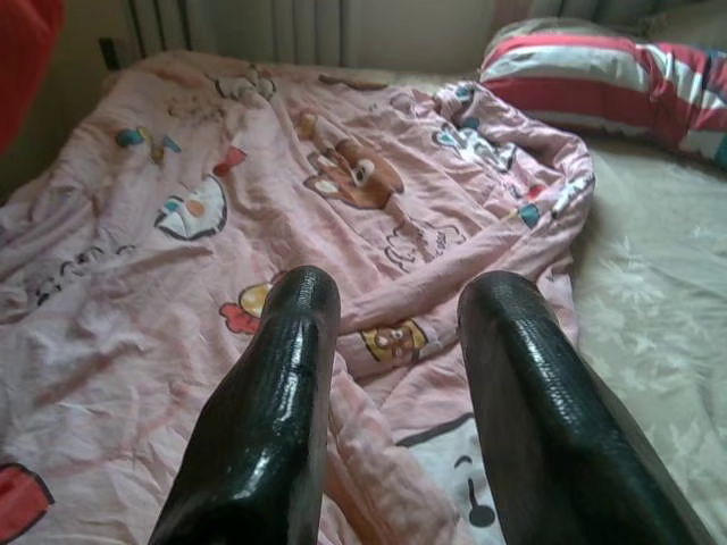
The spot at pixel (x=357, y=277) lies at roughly 0.579 meters from the camera.
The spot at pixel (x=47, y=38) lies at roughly 0.462 meters from the camera.
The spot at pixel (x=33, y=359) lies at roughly 0.413 meters from the camera.
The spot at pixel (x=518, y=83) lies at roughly 0.990 meters from the camera.
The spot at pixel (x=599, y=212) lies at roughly 0.795 meters from the camera.
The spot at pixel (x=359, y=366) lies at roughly 0.455 meters from the camera.
